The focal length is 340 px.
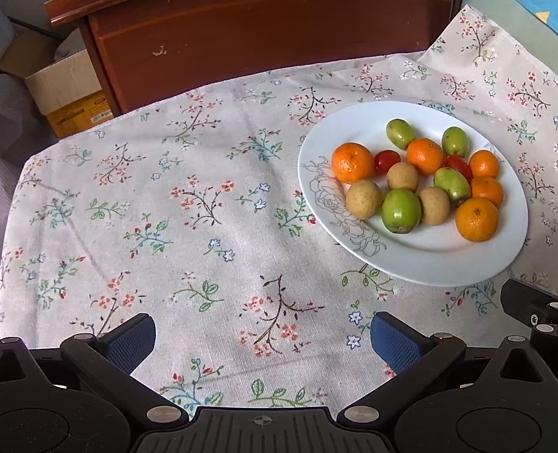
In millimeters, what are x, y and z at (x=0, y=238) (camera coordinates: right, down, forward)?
(-463, 16, 420)

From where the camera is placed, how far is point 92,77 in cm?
40.0

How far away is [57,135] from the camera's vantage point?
18.02 inches

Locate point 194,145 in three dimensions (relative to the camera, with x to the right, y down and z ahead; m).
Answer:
(-0.080, -0.078, 0.308)

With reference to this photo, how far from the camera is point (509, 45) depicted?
0.953 feet

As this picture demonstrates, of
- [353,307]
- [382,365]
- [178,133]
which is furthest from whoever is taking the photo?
[178,133]

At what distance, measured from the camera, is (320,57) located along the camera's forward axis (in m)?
0.368

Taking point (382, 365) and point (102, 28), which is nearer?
point (382, 365)

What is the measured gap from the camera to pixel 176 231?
256mm

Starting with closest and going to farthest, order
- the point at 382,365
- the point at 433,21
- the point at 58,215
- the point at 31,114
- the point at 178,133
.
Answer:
the point at 382,365, the point at 58,215, the point at 178,133, the point at 433,21, the point at 31,114

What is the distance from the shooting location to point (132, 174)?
11.67 inches

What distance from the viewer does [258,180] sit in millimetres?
277

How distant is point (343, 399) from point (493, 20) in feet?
1.484

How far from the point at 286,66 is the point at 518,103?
28.6 cm

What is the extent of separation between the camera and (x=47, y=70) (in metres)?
0.363

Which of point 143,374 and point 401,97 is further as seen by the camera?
point 401,97

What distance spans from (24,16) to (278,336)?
2.608 ft

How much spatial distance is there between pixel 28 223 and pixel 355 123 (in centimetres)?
33.4

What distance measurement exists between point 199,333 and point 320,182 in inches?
5.68

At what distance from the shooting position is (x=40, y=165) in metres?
0.305

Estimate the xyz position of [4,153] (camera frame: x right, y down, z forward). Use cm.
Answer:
(-41.4, -11.5, 37.9)

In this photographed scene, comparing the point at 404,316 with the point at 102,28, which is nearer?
the point at 404,316

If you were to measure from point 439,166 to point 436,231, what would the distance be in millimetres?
59
